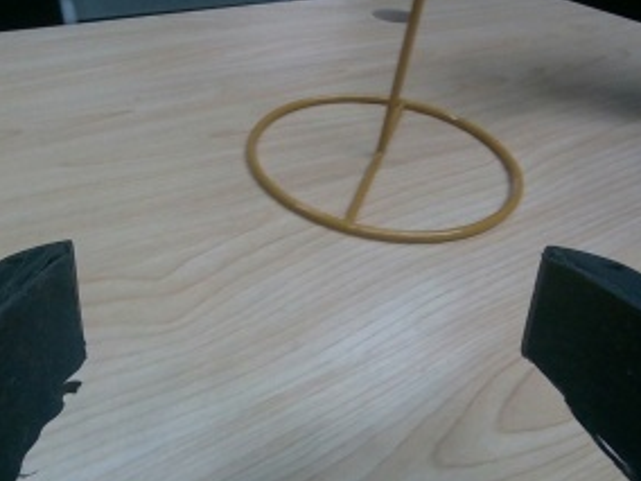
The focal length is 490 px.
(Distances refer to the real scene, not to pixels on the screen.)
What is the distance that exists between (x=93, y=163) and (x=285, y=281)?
13.8 centimetres

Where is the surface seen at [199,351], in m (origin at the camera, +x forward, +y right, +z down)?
(0.178, -0.045, 0.041)

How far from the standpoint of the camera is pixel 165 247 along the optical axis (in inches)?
8.59

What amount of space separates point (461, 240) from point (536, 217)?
0.050 m

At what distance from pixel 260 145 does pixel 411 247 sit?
0.380 feet

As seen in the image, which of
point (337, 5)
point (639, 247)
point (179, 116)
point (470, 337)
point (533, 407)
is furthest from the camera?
point (337, 5)

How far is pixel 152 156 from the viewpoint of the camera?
0.901ft

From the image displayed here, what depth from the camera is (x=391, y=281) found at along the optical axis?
0.720 ft

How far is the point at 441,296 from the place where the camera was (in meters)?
0.216

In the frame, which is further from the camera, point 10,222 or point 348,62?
point 348,62

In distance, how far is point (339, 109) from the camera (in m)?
0.348

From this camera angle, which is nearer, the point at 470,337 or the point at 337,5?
the point at 470,337

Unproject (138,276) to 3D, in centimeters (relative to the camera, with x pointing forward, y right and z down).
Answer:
(20.2, -7.8, 1.5)

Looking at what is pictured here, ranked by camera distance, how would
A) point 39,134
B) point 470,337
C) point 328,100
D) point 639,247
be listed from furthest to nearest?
point 328,100, point 39,134, point 639,247, point 470,337

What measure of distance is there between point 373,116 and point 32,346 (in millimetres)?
303

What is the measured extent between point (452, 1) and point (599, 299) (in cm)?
59.9

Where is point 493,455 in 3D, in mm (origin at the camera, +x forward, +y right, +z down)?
(163, 54, 69)

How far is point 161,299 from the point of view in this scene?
0.194m

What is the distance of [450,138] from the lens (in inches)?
12.96

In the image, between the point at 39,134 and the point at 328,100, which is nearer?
the point at 39,134

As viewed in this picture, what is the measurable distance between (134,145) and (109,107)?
5.6cm

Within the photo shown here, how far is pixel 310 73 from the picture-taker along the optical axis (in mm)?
394

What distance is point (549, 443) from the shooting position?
0.555ft
